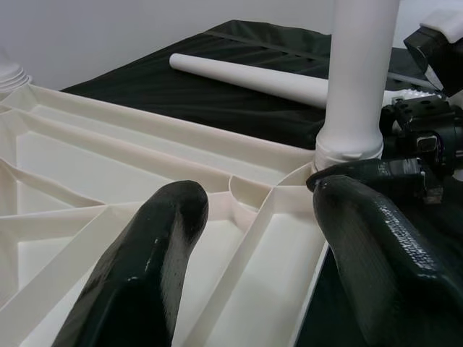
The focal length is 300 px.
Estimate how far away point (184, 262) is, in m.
0.083
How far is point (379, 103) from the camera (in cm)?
20.6
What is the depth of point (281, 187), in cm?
22.2
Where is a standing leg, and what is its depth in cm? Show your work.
Position in the image: (358, 80)
Edge pixels: (328, 81), (384, 87)
Apparent size = √((384 - 328)² + (87 - 81)²) = 56 px
Actual size ≈ 3.7 cm
Depth = focal length × actual size / apparent size = 300 × 3.7 / 56 = 19.8 cm
